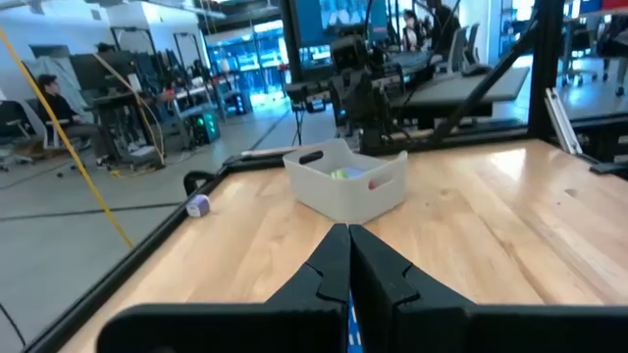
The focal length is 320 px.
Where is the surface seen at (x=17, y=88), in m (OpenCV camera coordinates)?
(-4.358, -1.322, 4.579)

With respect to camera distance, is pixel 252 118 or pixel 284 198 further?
pixel 252 118

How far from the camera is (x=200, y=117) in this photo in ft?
15.24

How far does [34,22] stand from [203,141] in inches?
105.15

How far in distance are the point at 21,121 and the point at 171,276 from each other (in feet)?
20.04

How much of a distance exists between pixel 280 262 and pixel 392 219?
18.2 centimetres

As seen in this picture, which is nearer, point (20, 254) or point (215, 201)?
point (215, 201)

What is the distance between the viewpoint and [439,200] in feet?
1.68

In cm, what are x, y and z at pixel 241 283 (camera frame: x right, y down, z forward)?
(-9.3, 13.0, 39.4)

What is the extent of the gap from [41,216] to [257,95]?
3.31 metres

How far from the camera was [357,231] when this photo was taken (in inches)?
3.89

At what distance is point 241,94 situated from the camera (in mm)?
5120

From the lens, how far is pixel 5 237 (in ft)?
9.04

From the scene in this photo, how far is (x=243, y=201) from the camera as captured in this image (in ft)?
2.06

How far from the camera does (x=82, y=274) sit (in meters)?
2.03

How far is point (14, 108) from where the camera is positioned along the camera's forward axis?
182.35 inches

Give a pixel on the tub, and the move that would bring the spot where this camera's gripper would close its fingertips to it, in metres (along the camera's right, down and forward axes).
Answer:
(345, 186), offset (0.031, -0.009, 0.334)

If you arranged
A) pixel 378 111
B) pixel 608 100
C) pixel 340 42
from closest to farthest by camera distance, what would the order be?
1. pixel 340 42
2. pixel 378 111
3. pixel 608 100
